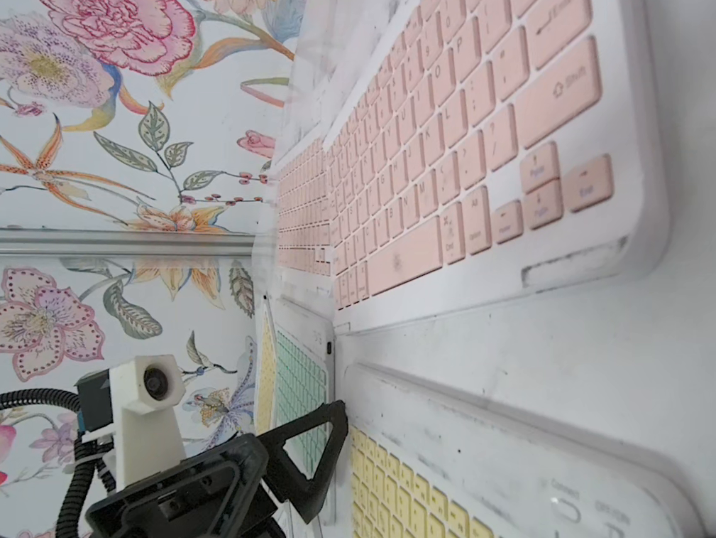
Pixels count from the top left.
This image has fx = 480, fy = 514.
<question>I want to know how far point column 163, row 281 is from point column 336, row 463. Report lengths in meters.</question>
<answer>around 0.66 m</answer>
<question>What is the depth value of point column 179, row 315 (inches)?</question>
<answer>around 35 in</answer>
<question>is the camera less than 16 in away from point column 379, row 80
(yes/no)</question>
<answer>yes</answer>
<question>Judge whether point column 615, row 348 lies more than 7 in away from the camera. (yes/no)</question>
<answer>no</answer>
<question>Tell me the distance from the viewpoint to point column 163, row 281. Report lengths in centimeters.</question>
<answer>around 90 cm</answer>
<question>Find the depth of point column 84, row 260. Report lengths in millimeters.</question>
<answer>around 876 mm</answer>
